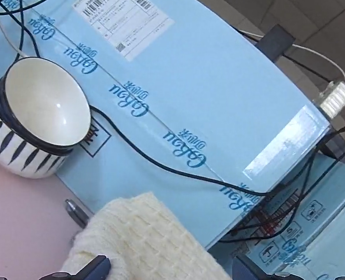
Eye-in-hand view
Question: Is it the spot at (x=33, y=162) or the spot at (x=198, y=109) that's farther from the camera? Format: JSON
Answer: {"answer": "spot at (x=198, y=109)"}

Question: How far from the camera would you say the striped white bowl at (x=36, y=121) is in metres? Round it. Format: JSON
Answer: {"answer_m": 0.28}

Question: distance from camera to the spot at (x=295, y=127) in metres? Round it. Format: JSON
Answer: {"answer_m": 0.29}

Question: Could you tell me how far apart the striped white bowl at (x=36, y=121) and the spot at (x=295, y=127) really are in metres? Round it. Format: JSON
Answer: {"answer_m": 0.27}

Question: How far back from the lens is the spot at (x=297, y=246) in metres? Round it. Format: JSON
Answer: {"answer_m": 0.30}

